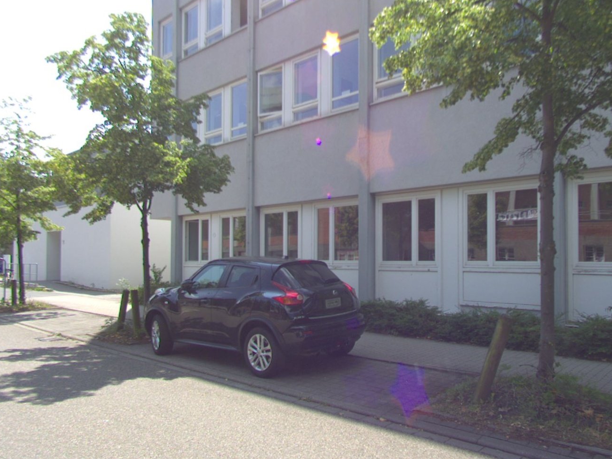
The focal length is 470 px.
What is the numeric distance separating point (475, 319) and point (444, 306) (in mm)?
2413

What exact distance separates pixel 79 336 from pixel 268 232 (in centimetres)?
667

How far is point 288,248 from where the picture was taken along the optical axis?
568 inches

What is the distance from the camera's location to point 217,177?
11.5 m

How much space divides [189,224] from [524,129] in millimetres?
15088

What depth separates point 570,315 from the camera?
8.74 meters

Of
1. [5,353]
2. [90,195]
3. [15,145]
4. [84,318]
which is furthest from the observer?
[15,145]

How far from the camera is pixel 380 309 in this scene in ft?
30.7

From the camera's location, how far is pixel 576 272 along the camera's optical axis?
871 centimetres

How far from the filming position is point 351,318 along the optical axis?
653cm

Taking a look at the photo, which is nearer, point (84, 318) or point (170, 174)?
point (170, 174)

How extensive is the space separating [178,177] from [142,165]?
832mm

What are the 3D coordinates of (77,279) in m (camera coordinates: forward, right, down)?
(25.67, -12.08, 2.60)

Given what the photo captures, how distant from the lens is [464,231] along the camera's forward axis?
34.0ft

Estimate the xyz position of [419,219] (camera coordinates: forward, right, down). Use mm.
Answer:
(11246, 2742, -228)

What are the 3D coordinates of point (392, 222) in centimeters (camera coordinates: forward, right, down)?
(1267, 236, -18)

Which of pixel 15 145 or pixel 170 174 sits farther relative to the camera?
pixel 15 145

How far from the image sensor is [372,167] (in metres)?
12.0

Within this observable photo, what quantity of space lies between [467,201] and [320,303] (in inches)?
223

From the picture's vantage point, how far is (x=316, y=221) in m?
13.6

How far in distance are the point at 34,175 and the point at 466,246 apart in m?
13.6

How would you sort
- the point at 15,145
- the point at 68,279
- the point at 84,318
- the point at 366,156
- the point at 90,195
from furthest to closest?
the point at 68,279 > the point at 15,145 > the point at 84,318 > the point at 366,156 > the point at 90,195

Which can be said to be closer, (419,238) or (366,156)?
(419,238)
